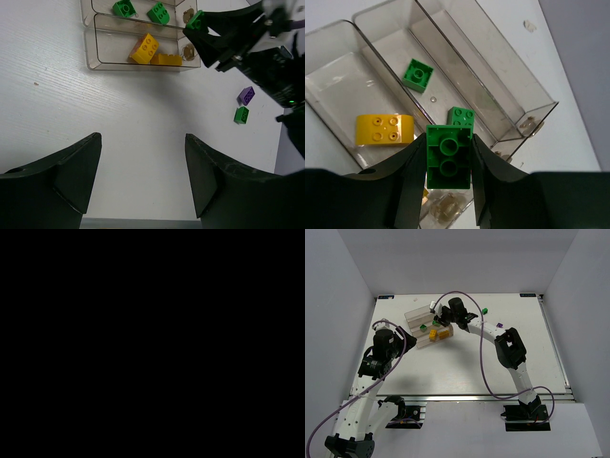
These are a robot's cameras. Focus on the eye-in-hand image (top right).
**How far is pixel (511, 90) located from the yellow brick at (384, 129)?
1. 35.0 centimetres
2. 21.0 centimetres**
2

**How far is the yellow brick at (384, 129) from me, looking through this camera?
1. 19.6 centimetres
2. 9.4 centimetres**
1

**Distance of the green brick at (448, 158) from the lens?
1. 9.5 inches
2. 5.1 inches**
2

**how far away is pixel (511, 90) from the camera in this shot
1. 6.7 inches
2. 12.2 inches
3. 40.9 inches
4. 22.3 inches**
2

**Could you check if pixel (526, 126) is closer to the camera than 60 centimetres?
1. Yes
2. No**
1

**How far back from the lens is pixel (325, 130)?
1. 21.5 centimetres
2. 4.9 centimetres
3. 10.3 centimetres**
1

